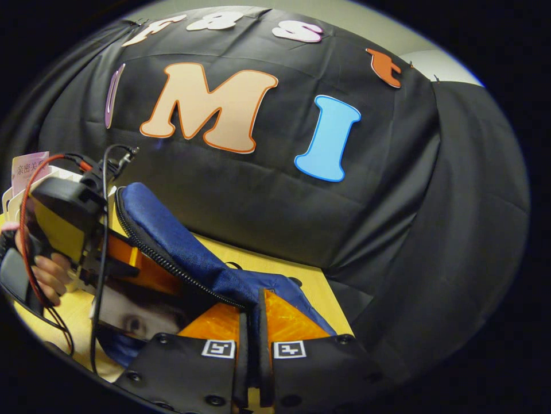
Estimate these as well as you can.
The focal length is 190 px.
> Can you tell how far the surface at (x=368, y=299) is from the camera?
26.7 inches
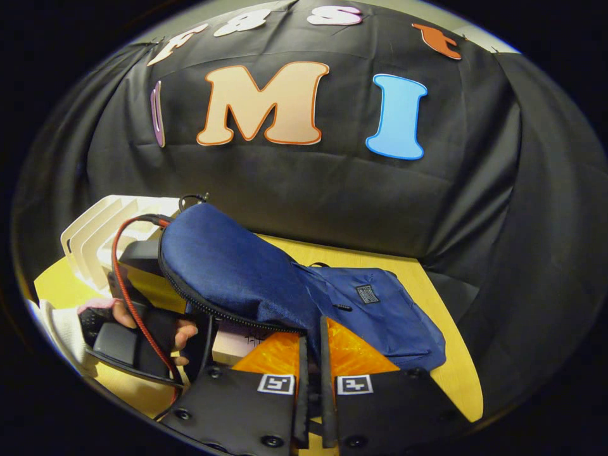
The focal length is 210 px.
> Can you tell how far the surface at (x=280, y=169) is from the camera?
22.0 inches
